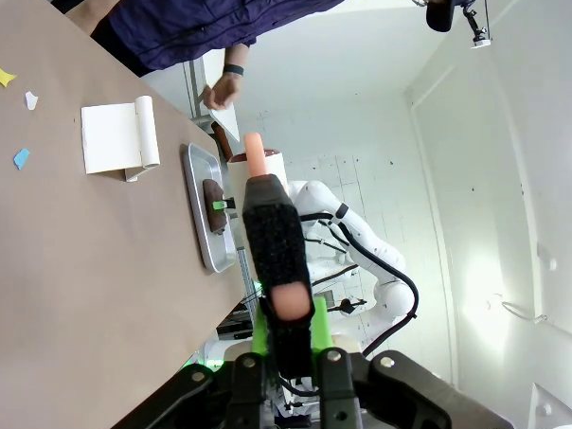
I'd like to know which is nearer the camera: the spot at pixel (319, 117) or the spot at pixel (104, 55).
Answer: The spot at pixel (104, 55)
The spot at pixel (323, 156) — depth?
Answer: 411.5 centimeters
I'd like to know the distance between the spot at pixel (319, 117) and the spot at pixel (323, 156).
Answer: 50.3 centimeters
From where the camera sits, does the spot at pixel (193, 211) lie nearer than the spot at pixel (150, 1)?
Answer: No
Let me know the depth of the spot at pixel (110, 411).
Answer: 34.7 centimeters
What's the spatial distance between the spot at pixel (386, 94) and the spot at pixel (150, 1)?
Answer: 393.5 centimeters
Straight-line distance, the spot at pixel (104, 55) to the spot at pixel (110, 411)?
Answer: 56.5 centimeters
